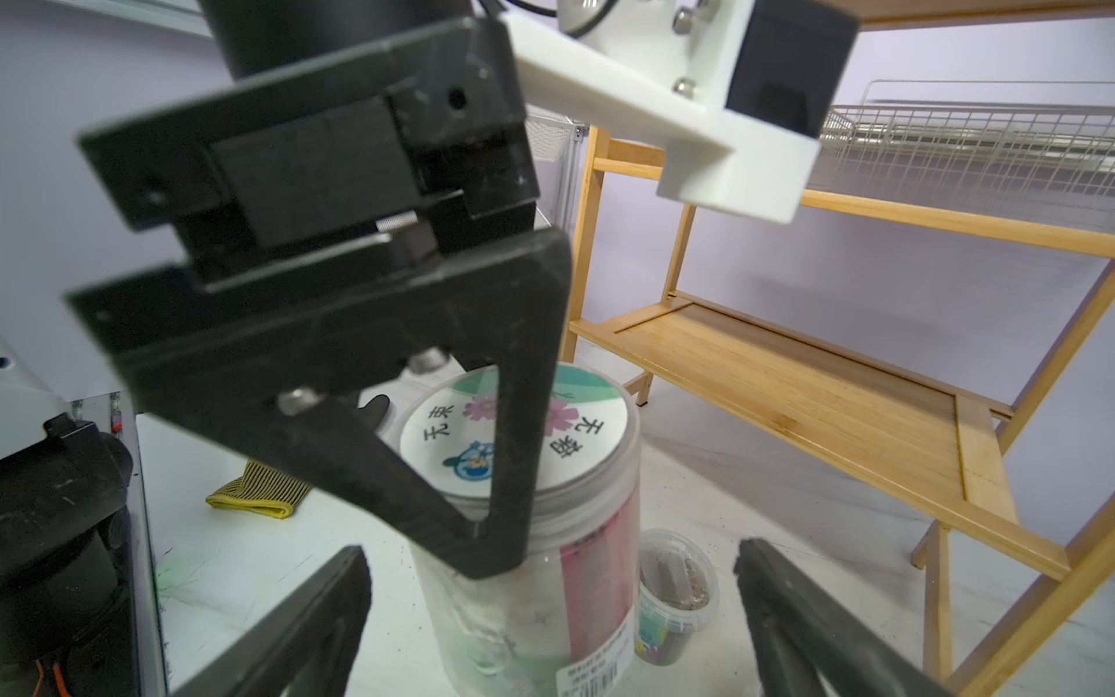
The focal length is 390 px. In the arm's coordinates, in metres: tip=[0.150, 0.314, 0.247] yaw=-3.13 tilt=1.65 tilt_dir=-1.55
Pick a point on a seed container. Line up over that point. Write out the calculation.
Seed container: at (543, 616)
Spot straight below the gripper: (539, 655)
Gap right in the image: about 0.000 m
Gap up in the image: about 0.005 m
Image right, in the arm's axes = (cos(yaw), sin(yaw)) = (cos(-3.13), sin(-3.13)) = (-1.000, -0.012)
Image up, in the arm's axes = (-sin(yaw), cos(yaw)) = (0.012, -1.000)
Move = gap right * image right + gap up * image up = 0.000 * (-1.000, -0.012) + 0.005 * (0.012, -1.000) = (0.000, -0.005) m
Target = tip + move = (0.150, 0.314) + (0.000, -0.005) = (0.150, 0.309) m
Distance to move = sqrt(0.000^2 + (-0.005)^2) = 0.005 m
Already lined up (within 0.02 m)? 0.005 < 0.02, so yes
